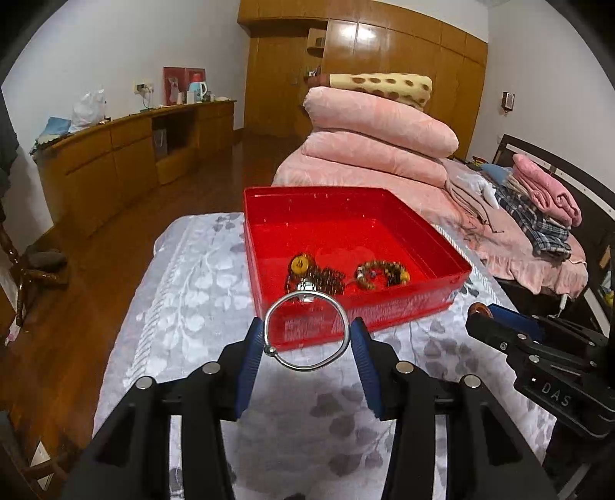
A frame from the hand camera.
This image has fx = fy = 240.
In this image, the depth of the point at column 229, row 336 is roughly 8 in.
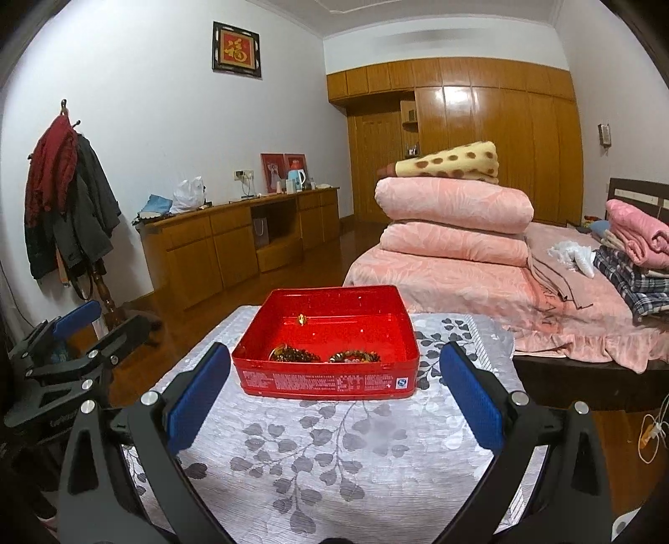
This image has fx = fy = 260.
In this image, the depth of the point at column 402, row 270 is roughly 35 in.
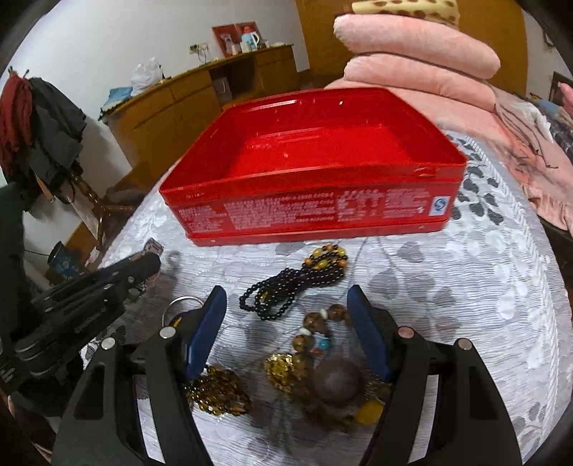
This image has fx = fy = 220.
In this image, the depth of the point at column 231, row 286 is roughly 7 in.
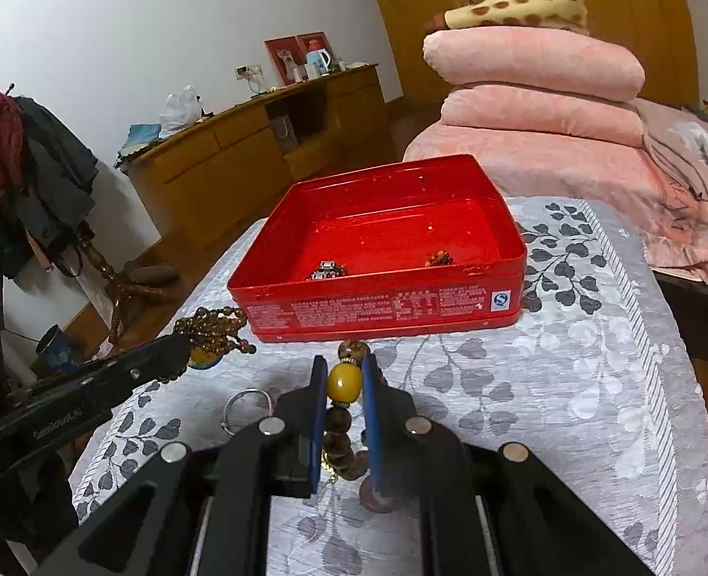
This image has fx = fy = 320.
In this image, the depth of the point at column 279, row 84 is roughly 84 in.
